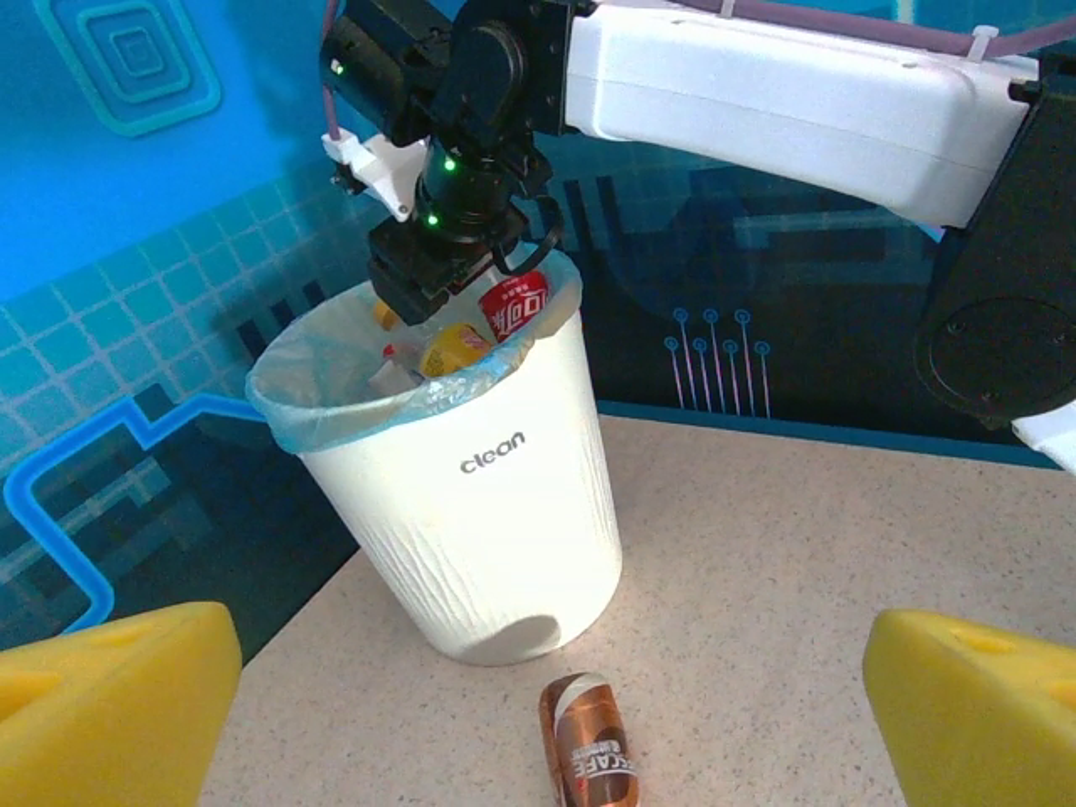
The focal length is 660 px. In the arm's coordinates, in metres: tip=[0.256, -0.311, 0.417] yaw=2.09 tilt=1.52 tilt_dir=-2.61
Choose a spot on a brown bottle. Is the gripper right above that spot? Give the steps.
Brown bottle: pixel (587, 754)
Going straight down, the gripper lands: below the image
Error right in the image ≈ -0.060 m
Error up in the image ≈ 0.194 m
Image right, in the arm's axes = (cos(yaw), sin(yaw)) = (cos(2.09), sin(2.09)) = (-0.496, 0.868)
Image up, in the arm's axes = (-sin(yaw), cos(yaw)) = (-0.868, -0.496)
Move = error right × image right + error up × image up = -0.060 × (-0.496, 0.868) + 0.194 × (-0.868, -0.496) = (-0.139, -0.148) m
Goal = tip + move = (0.256, -0.311) + (-0.139, -0.148) = (0.117, -0.459) m
Distance to move = √((-0.139)² + (-0.148)²) = 0.203 m
Lined up (within 0.02 m)? 0.203 ≥ 0.02, so no
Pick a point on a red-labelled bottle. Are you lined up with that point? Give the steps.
Red-labelled bottle: pixel (515, 306)
Going straight down, the gripper lands: below the image
Error right in the image ≈ -0.057 m
Error up in the image ≈ 0.430 m
Image right, in the arm's axes = (cos(yaw), sin(yaw)) = (cos(2.09), sin(2.09)) = (-0.496, 0.868)
Image up, in the arm's axes = (-sin(yaw), cos(yaw)) = (-0.868, -0.496)
Move = error right × image right + error up × image up = -0.057 × (-0.496, 0.868) + 0.430 × (-0.868, -0.496) = (-0.345, -0.263) m
Goal = tip + move = (0.256, -0.311) + (-0.345, -0.263) = (-0.089, -0.574) m
Distance to move = √((-0.345)² + (-0.263)²) = 0.434 m
Lined up (within 0.02 m)? 0.434 ≥ 0.02, so no
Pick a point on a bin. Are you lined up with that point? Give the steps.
Bin: pixel (441, 542)
Going straight down, the gripper lands: below the image
Error right in the image ≈ -0.140 m
Error up in the image ≈ 0.301 m
Image right, in the arm's axes = (cos(yaw), sin(yaw)) = (cos(2.09), sin(2.09)) = (-0.496, 0.868)
Image up, in the arm's axes = (-sin(yaw), cos(yaw)) = (-0.868, -0.496)
Move = error right × image right + error up × image up = -0.140 × (-0.496, 0.868) + 0.301 × (-0.868, -0.496) = (-0.192, -0.271) m
Goal = tip + move = (0.256, -0.311) + (-0.192, -0.271) = (0.064, -0.582) m
Distance to move = √((-0.192)² + (-0.271)²) = 0.332 m
Lined up (within 0.02 m)? 0.332 ≥ 0.02, so no
